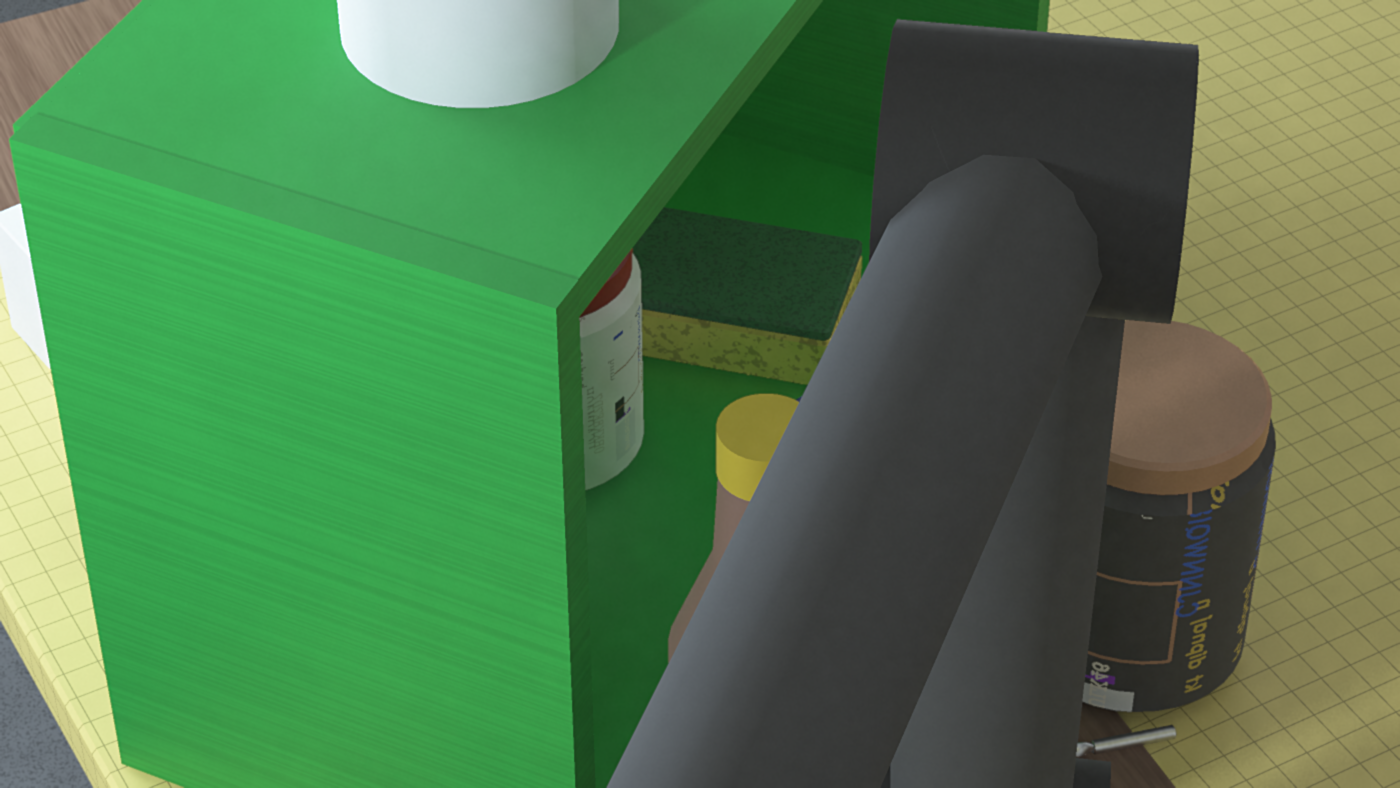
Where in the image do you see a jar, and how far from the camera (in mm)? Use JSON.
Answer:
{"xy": [1179, 518], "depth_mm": 1116}

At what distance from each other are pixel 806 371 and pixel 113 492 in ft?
1.081

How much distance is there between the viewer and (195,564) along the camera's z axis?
1.075 m

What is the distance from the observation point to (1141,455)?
1.109m

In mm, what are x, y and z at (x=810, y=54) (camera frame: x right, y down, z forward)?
(47, -145, 1377)

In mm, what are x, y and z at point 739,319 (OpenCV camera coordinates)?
(16, -30, 1287)

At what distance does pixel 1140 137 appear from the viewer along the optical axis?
0.794 m

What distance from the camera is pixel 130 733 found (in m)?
1.156

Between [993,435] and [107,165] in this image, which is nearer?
[993,435]

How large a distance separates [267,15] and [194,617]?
8.23 inches

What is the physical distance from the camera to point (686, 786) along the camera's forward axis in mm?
677

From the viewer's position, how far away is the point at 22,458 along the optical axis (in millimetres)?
1292

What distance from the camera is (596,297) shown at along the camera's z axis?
1.193m

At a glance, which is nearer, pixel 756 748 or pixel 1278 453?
pixel 756 748

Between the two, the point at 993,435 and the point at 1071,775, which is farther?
the point at 1071,775

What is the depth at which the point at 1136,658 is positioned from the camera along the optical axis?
1163 mm

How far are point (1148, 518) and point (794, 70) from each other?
13.59 inches

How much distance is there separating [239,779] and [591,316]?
0.699ft
